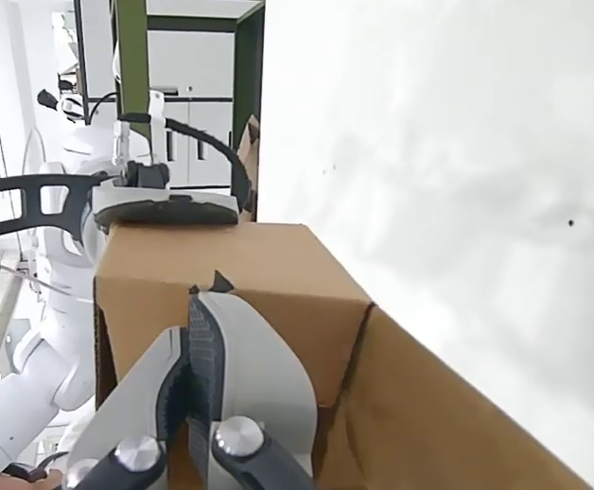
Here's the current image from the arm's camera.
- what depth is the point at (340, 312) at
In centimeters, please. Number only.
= 14.3
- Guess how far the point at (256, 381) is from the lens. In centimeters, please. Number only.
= 9.3
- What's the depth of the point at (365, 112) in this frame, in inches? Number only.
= 16.4
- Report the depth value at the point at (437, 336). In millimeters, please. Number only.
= 349
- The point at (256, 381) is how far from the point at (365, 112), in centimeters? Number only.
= 35.9
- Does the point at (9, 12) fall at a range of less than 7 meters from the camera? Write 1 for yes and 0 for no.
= 1
